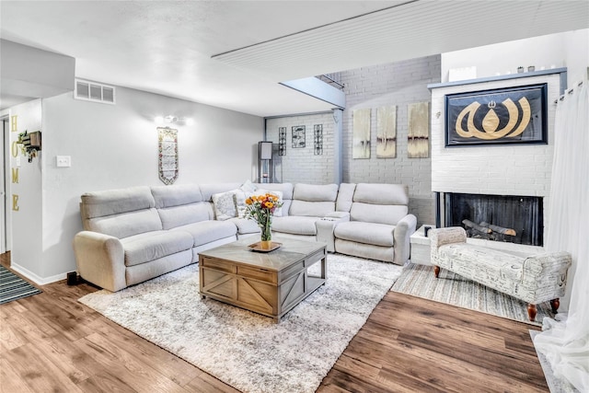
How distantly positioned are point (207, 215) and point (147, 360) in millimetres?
2843

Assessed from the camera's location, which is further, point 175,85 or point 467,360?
point 175,85

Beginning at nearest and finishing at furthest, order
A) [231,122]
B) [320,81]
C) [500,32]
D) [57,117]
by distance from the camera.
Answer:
[500,32]
[57,117]
[320,81]
[231,122]

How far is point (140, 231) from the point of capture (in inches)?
149

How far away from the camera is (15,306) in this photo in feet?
9.37

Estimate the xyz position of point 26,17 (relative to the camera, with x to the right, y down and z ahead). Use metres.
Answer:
(-1.85, -1.23, 2.12)

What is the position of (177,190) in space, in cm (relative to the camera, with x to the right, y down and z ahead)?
(-170, -9, 444)

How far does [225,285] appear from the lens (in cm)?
279

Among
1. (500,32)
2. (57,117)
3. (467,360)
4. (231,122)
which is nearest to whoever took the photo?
(467,360)

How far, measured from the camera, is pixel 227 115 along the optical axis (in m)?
5.59

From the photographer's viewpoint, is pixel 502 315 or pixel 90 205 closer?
pixel 502 315

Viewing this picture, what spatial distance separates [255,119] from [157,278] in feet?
12.6

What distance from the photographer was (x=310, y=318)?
101 inches

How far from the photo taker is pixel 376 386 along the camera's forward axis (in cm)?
178

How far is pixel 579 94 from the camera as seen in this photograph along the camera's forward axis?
238 centimetres

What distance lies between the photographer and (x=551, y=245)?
2816 mm

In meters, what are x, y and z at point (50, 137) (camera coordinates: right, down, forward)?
(-2.65, -0.64, 3.33)

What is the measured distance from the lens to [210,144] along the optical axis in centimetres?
527

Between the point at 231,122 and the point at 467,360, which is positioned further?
the point at 231,122

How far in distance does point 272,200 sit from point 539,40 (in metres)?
3.66

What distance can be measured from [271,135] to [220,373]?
5174 mm

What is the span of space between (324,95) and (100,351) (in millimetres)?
4199

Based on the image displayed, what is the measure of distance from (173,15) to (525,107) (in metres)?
3.75
